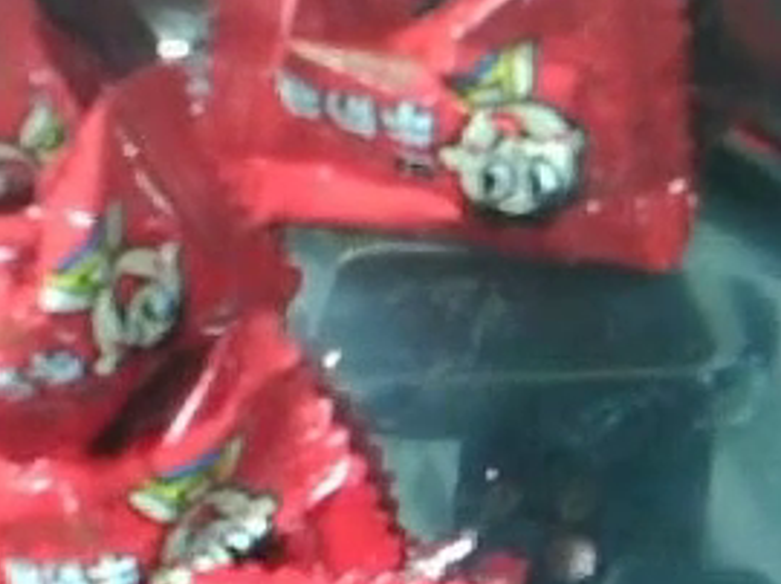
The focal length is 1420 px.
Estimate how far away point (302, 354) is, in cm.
12.5
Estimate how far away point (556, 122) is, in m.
0.11
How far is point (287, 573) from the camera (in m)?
0.11
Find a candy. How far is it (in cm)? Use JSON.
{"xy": [510, 119], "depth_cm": 10.7}
